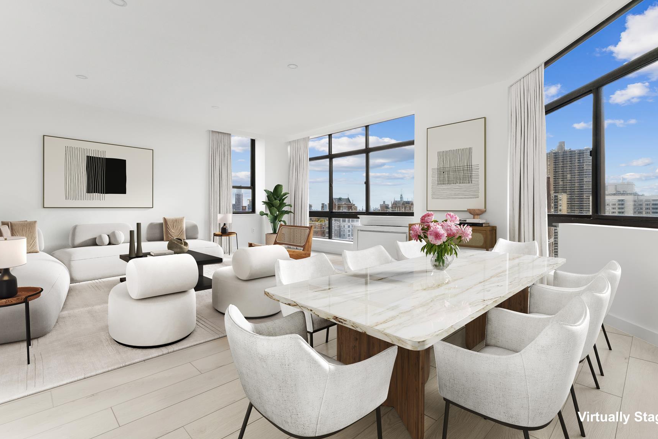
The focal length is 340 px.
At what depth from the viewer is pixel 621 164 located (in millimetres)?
2938

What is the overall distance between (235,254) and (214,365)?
1034 mm

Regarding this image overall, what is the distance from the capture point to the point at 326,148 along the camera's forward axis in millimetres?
7527

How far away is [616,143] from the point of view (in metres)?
2.98

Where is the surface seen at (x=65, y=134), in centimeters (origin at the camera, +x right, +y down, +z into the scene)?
(-412, -134, 541)

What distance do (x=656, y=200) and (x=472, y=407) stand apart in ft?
8.89

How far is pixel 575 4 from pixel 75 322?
5.17m

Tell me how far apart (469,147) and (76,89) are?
565 centimetres

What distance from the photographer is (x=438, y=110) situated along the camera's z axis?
5.18 m

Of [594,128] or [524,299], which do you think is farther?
[594,128]

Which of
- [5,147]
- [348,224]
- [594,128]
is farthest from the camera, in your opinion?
[348,224]

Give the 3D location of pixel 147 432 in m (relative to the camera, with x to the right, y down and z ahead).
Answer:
(-0.85, 1.00, 1.62)

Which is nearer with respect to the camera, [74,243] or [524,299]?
[524,299]

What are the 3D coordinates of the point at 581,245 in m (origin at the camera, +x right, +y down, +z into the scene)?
(2.42, 0.25, 3.13)

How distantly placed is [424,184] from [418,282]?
3.88 m

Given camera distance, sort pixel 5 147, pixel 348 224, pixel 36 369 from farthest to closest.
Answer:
pixel 348 224
pixel 5 147
pixel 36 369

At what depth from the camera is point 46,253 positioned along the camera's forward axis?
4660mm

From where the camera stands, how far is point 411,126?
5.96 meters

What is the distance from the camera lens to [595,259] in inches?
117

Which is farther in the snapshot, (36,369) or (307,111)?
(307,111)

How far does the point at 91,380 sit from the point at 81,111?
5.04 metres

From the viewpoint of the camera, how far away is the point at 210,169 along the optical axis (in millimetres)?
6975

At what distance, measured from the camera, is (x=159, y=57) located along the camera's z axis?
12.4 feet
